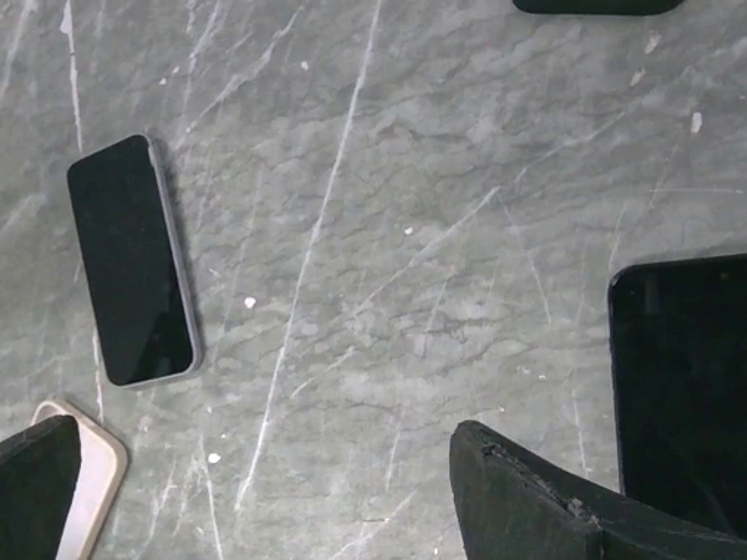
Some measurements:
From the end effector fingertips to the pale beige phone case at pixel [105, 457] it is 29.1 centimetres.
